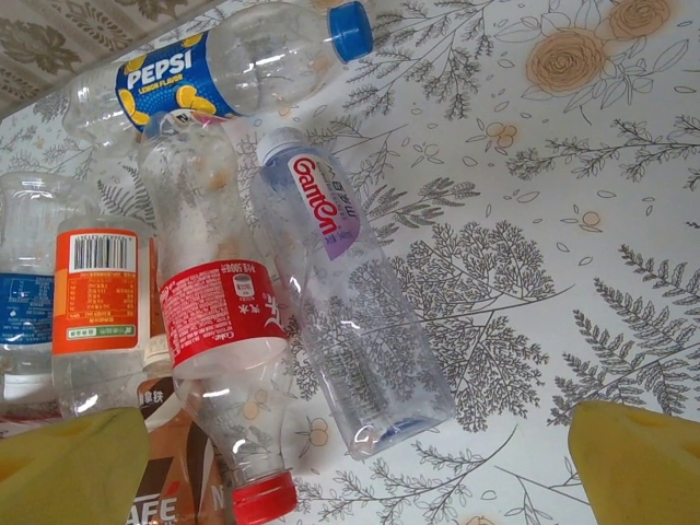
Between the spot at pixel (518, 153) and the spot at pixel (675, 232), the one more in the foreground is the spot at pixel (675, 232).
The spot at pixel (518, 153) and the spot at pixel (572, 116) are 0.033 meters apart.
The camera depth at the spot at pixel (360, 21) is 0.245 meters.
Relative to the camera, the spot at pixel (500, 452) sits at a depth of 0.201 meters.
The z-distance from the camera to the spot at pixel (572, 116) is 0.226 meters.
The spot at pixel (610, 416) and the spot at pixel (613, 359) are 0.133 meters apart.
The spot at pixel (613, 359) lies at roughly 0.193 meters from the camera.
The spot at pixel (360, 21) and the spot at pixel (675, 232) sit about 0.198 meters from each other.
